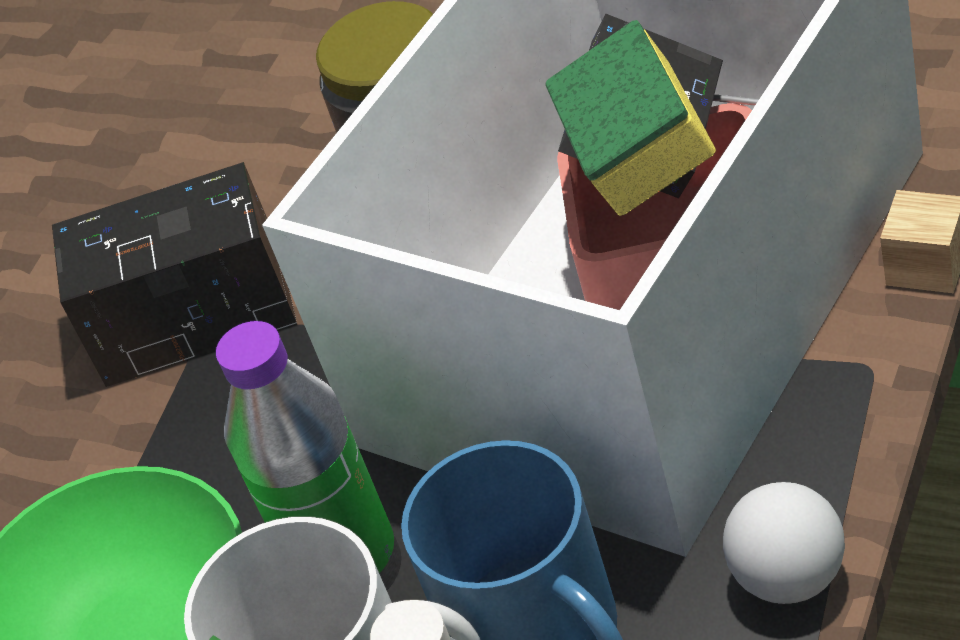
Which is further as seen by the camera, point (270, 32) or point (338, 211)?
point (270, 32)

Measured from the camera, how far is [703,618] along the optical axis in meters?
0.986

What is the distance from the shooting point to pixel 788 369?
1.070 metres

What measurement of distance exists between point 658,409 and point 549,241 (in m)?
0.256

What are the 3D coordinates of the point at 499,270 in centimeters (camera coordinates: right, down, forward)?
(1.1, -2.8, 117.4)

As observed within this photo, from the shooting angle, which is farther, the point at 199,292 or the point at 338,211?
the point at 199,292

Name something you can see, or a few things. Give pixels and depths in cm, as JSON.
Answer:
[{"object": "ball", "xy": [783, 542], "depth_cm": 94.2}, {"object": "block", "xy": [922, 241], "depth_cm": 107.1}]

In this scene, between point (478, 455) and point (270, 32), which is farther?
point (270, 32)

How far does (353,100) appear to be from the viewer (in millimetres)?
1157

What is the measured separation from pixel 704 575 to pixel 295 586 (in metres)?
0.198

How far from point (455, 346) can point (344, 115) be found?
0.233 metres

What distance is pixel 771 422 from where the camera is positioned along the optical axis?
1.058 meters

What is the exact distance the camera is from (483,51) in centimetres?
111.1

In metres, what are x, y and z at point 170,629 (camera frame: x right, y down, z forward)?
(-0.157, 0.157, 1.049)

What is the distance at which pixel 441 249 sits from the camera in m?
1.123

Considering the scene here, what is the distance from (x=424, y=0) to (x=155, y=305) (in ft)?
1.088

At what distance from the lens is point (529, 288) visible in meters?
0.921

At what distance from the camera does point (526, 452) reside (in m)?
0.964
